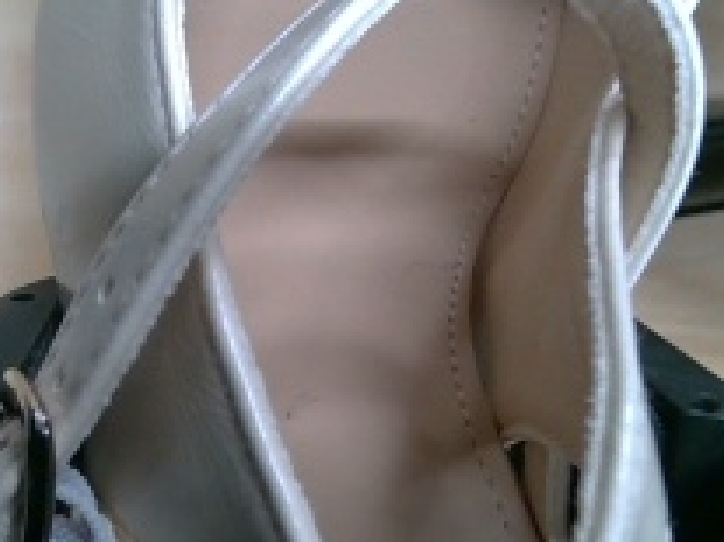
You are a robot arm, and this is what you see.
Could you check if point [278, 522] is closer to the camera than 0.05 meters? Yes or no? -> no
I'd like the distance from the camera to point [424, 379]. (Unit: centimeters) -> ~10.9 centimeters
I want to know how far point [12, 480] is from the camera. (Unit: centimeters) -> ~6.4 centimeters
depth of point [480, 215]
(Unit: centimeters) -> ~11.2 centimeters
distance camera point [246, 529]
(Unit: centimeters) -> ~6.3 centimeters
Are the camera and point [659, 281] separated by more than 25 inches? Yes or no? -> no
